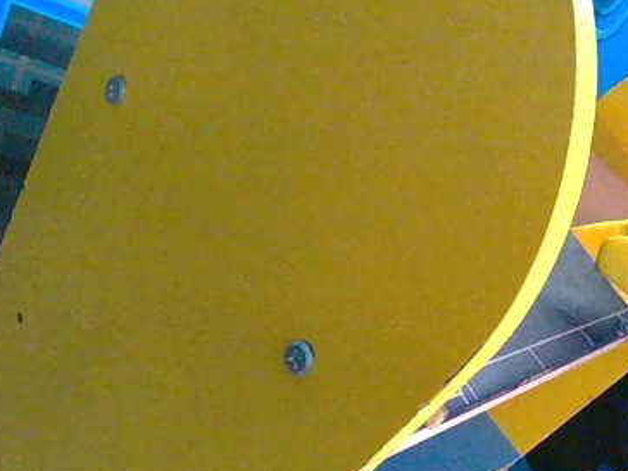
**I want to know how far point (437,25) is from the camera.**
approximately 0.164 m

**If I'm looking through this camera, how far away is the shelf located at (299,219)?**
approximately 0.194 m

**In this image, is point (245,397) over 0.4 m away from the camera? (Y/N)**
N

